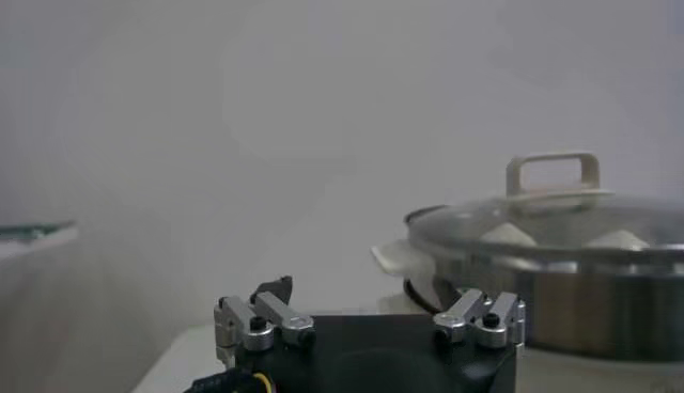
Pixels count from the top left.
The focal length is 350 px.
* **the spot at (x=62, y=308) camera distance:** 64.8 centimetres
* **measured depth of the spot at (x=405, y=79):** 63.8 centimetres
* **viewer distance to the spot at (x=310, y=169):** 64.7 centimetres
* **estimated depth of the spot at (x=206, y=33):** 61.6 centimetres
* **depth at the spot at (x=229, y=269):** 65.7 centimetres
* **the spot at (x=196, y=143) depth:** 63.3 centimetres
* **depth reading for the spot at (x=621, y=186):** 68.2 centimetres
